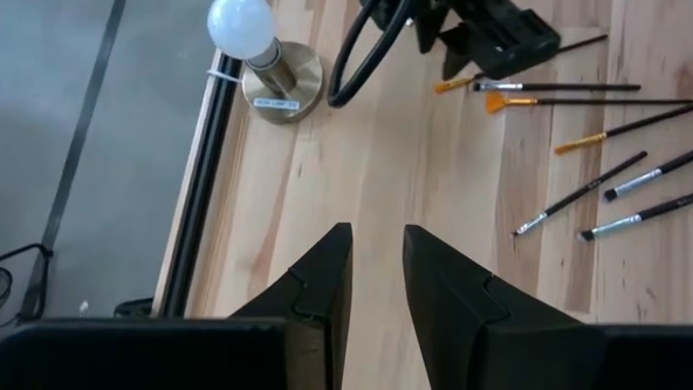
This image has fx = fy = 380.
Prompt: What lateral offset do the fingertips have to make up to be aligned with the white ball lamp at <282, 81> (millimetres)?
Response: To line the gripper up with the white ball lamp at <282, 81>, it needs to move 77 mm to the left.

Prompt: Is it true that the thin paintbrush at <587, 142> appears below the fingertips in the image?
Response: No.

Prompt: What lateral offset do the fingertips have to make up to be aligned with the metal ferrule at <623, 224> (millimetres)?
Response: To line the gripper up with the metal ferrule at <623, 224>, it needs to move 240 mm to the right.

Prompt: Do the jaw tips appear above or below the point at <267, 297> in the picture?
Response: The jaw tips appear above the point at <267, 297> in the picture.

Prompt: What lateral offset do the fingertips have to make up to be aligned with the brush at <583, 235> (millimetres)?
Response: To line the gripper up with the brush at <583, 235>, it needs to move 209 mm to the right.

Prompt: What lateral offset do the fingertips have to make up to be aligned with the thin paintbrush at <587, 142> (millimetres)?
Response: To line the gripper up with the thin paintbrush at <587, 142>, it needs to move 221 mm to the right.

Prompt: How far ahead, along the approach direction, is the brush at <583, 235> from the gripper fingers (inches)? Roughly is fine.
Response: The gripper's remaining advance to be level with the brush at <583, 235> is 8 in.

